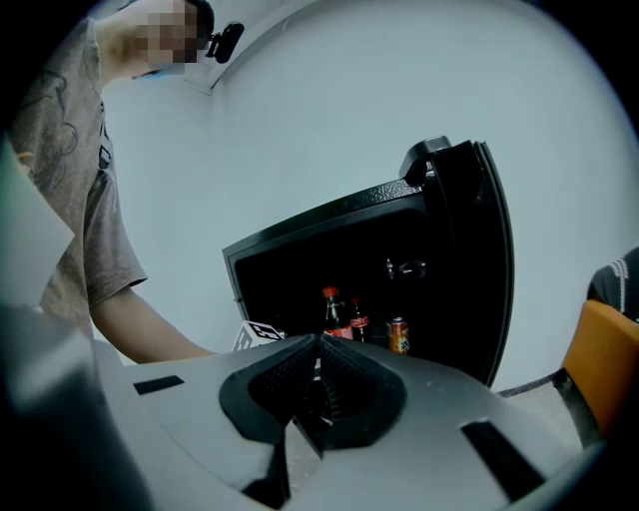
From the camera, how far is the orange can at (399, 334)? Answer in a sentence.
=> The distance from the camera to the orange can at (399, 334) comes out to 347 millimetres.
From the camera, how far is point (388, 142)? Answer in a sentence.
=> The distance from the camera to point (388, 142) comes out to 454 millimetres.
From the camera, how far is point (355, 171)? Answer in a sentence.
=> The distance from the camera to point (355, 171) comes out to 523 millimetres.
